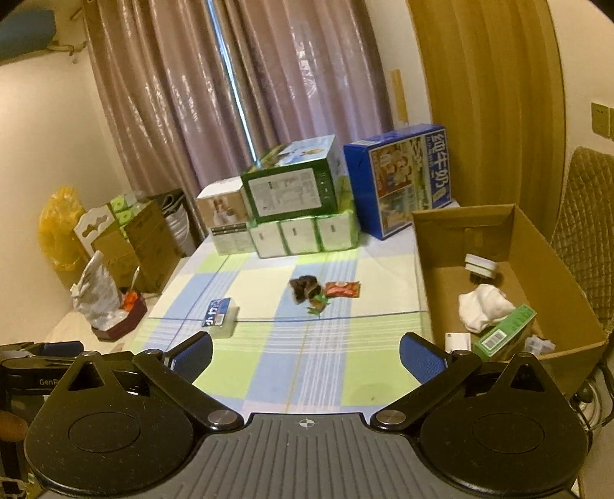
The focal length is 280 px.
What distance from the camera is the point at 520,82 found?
20.81 inches

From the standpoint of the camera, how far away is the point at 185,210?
1716 millimetres

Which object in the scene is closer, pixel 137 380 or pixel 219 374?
pixel 137 380

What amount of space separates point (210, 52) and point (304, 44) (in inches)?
21.60

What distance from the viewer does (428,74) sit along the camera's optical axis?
0.593 meters

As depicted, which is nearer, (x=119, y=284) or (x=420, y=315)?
(x=420, y=315)

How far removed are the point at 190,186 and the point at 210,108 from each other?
0.521 meters

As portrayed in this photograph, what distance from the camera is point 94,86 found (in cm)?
139.1

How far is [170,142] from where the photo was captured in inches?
61.31

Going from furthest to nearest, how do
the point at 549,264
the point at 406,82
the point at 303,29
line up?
1. the point at 303,29
2. the point at 406,82
3. the point at 549,264

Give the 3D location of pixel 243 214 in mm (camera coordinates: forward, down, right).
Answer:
(710, -130, -158)

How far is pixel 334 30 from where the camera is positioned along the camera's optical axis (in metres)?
1.147

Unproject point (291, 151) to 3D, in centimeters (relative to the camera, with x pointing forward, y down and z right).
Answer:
(68.8, -29.0, -3.6)

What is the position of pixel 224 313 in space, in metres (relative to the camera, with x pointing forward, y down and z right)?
(0.542, 0.092, -0.160)

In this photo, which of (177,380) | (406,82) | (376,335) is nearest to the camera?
(177,380)

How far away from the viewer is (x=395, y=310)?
0.483 metres

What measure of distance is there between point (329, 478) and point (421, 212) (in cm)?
50.2

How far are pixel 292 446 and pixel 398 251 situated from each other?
617 millimetres

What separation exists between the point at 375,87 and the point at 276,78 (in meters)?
0.533

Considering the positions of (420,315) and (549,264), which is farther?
(420,315)

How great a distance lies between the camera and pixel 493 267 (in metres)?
0.424

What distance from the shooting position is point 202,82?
1355 millimetres

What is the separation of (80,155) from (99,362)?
219.4 cm
